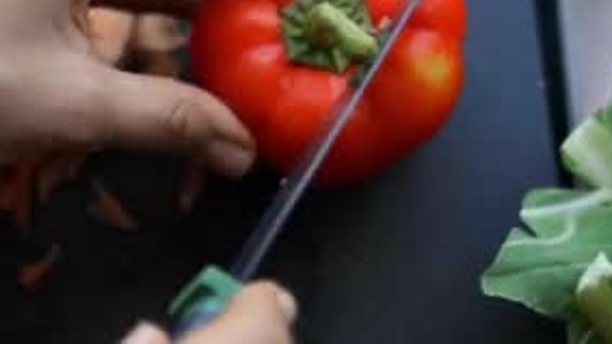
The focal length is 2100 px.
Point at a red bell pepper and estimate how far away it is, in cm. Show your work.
Location: (327, 44)
Edge pixels: (191, 37), (461, 61)
Size in the image = √((461 - 191)² + (61 - 37)²) = 271 px
Actual size ≈ 8.0 cm
Distance from the camera = focal length × actual size / size in the image = 2100 × 8.0 / 271 = 62.0 cm
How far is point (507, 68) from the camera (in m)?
0.681
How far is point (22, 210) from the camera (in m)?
0.655
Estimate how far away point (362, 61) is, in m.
0.613
